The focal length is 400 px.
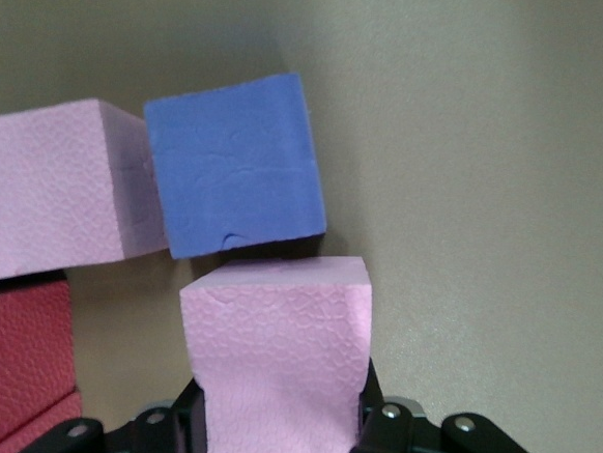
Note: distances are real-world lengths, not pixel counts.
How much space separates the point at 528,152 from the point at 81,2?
0.240 meters

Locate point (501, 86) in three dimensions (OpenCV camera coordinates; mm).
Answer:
(99, -69, 194)

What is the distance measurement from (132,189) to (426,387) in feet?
0.551

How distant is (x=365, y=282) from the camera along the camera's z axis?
12.6 cm

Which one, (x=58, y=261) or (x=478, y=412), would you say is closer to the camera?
(x=58, y=261)

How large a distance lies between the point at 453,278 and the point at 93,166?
167 millimetres

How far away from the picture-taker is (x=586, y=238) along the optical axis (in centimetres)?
19.3

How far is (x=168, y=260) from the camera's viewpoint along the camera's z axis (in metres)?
0.209

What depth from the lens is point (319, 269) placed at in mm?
158

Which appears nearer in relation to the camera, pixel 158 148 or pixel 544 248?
pixel 158 148

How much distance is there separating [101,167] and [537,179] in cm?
19.5

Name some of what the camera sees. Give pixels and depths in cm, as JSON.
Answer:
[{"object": "purple cube", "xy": [235, 179], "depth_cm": 14.6}, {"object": "pink cube", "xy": [52, 190], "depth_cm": 14.7}]

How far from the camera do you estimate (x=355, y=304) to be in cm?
12.3

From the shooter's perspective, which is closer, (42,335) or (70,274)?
(42,335)

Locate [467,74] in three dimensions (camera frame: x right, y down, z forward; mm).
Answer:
(83, -76, 195)

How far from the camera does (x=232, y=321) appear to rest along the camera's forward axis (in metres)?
0.127

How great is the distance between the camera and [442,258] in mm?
199

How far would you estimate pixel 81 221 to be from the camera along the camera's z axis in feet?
0.483
